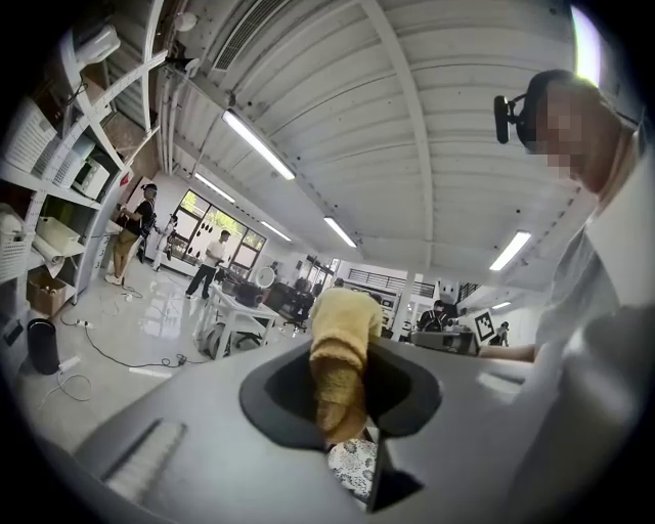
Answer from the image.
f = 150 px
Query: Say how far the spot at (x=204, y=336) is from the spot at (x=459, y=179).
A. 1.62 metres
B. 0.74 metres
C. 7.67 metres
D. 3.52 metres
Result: D
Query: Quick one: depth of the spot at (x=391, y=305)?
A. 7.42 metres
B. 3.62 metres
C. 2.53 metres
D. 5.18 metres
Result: B
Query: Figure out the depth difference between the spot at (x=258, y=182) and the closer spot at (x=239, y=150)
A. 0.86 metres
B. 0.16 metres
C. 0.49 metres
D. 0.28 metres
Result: A
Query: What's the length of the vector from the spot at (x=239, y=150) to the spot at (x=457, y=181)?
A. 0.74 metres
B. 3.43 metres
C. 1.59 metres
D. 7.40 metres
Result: B
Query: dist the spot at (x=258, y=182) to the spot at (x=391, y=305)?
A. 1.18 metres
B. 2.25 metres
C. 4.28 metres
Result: C
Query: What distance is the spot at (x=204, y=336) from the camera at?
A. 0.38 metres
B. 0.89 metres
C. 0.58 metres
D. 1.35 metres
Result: D
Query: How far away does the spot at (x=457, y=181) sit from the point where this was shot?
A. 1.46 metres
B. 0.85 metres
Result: A
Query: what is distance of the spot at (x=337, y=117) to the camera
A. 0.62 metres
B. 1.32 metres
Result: B
